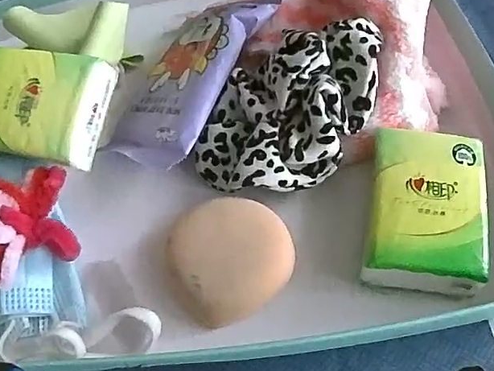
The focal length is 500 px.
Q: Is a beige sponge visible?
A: Yep.
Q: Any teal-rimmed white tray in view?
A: Yep.
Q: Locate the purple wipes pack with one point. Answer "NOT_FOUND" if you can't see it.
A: (x=188, y=82)
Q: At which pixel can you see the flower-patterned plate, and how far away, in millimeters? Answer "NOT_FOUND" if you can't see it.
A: NOT_FOUND
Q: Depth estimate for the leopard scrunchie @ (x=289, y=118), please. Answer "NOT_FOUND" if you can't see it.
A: 193 mm.
